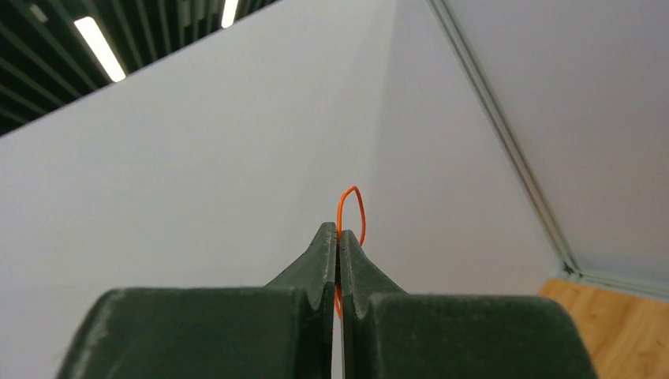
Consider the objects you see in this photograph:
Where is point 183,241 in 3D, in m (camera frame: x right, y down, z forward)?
(-0.264, 0.081, 0.570)

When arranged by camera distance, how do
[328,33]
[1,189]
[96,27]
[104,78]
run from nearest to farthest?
[1,189] < [328,33] < [96,27] < [104,78]

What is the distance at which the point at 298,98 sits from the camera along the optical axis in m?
0.655

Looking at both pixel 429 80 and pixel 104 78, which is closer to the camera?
pixel 429 80

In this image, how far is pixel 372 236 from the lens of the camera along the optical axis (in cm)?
71.8

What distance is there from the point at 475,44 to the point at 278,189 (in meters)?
0.572

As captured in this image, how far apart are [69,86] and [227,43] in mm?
2710

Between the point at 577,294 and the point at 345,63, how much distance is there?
792mm

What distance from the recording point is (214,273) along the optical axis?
59.0 cm

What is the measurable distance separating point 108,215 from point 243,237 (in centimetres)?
21.1

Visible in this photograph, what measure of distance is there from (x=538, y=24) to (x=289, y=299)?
81.7cm

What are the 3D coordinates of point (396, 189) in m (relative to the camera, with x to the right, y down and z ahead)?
(0.122, -0.009, 0.742)

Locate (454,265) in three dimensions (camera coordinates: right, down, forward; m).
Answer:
(0.271, 0.172, 0.805)

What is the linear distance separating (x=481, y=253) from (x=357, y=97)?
486mm

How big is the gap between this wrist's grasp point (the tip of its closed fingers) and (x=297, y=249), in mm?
518

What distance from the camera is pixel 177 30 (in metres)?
2.732

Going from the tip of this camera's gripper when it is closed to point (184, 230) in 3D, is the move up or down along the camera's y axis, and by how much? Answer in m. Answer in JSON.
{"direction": "down", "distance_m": 0.045}

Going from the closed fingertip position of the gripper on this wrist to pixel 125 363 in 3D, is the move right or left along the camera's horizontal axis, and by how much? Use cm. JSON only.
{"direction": "left", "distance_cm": 1.9}

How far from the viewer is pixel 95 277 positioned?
0.516 meters

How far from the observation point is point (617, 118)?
65.1 centimetres

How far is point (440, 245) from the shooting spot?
0.788 m

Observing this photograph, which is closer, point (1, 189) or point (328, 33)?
point (1, 189)

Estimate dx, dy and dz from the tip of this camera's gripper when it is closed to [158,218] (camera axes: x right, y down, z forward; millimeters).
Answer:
(-298, 23, 406)

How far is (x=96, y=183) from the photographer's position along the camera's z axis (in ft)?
1.703

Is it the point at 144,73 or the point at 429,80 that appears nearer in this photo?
the point at 144,73

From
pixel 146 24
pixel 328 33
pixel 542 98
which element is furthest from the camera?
pixel 146 24

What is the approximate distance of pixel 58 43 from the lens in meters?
2.103
